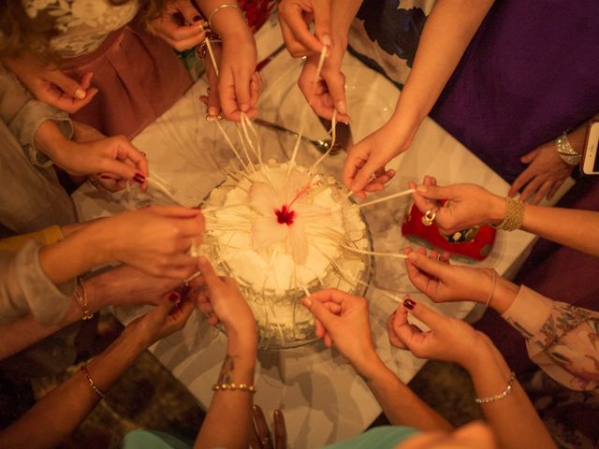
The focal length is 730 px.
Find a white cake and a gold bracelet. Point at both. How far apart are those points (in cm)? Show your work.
White cake: at (286, 243), depth ≈ 98.9 cm
Gold bracelet: at (82, 299), depth ≈ 110.6 cm
Gap in the image plane ≈ 32.6 cm
Depth gap = 110.6 − 98.9 = 11.7 cm
Distance = √(gap in the image plane² + depth gap²) = √(32.6² + 11.7²) = 34.6 cm
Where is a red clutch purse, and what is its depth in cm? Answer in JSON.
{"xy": [451, 243], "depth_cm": 117.1}
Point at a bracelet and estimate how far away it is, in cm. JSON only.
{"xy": [234, 387], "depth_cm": 95.8}
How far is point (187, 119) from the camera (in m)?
1.257
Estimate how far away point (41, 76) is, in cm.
106.8
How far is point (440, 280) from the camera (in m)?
1.061
